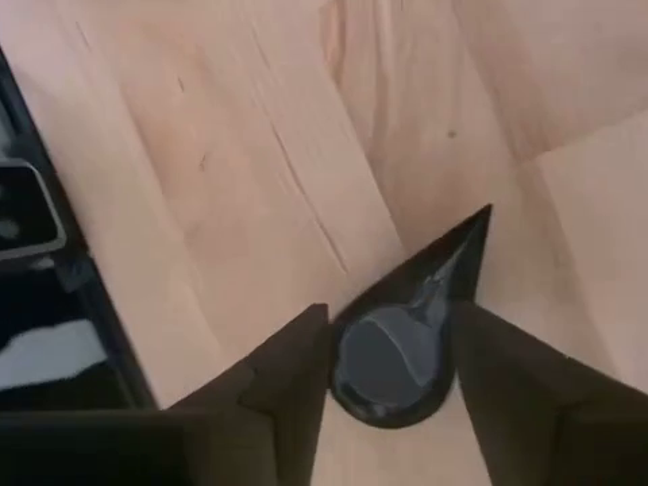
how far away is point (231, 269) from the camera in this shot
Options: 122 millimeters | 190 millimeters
190 millimeters
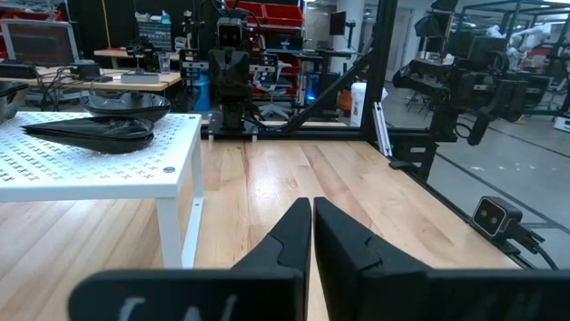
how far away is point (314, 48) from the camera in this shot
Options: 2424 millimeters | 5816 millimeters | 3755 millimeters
3755 millimeters
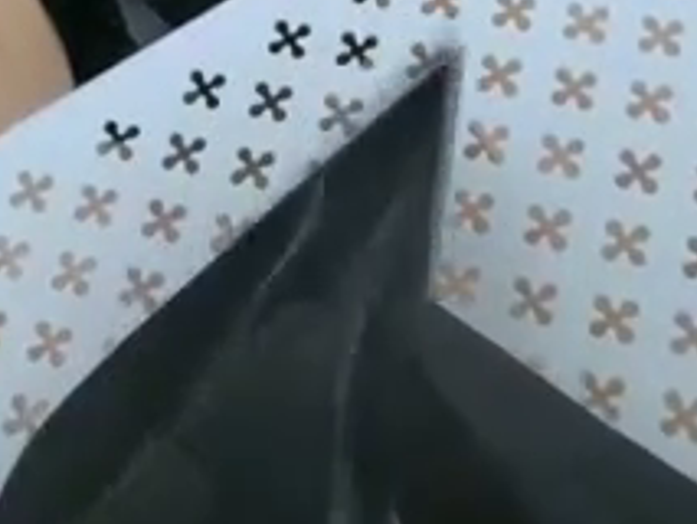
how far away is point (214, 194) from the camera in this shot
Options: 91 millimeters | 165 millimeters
165 millimeters
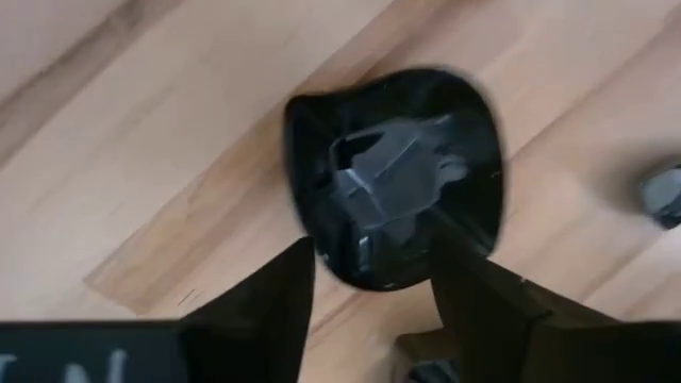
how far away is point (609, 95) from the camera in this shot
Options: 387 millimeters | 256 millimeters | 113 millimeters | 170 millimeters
170 millimeters
